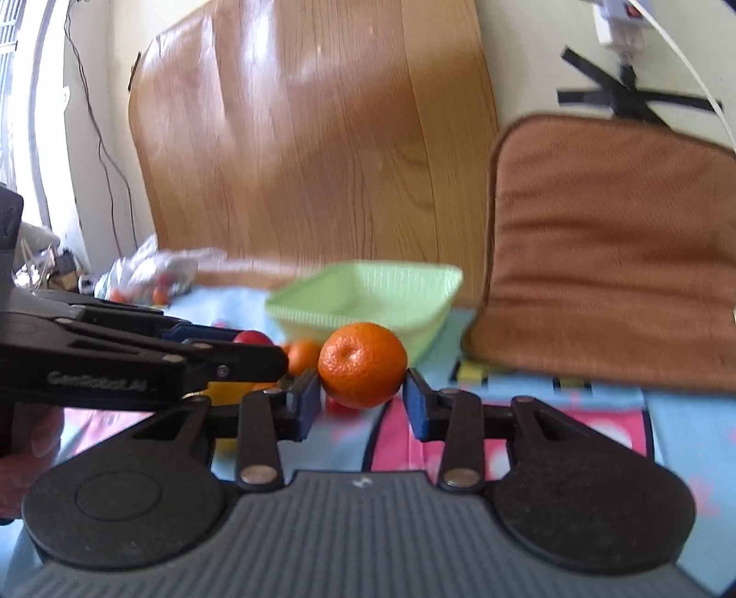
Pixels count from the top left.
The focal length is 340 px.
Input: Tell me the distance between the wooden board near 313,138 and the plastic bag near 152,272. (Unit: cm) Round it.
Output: around 37 cm
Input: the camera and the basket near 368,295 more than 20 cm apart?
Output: yes
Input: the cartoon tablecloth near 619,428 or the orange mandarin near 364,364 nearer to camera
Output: the orange mandarin
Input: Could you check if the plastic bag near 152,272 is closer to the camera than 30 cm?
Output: no
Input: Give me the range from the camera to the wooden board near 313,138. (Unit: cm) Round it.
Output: around 42 cm
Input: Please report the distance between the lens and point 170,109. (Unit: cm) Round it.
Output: around 53 cm
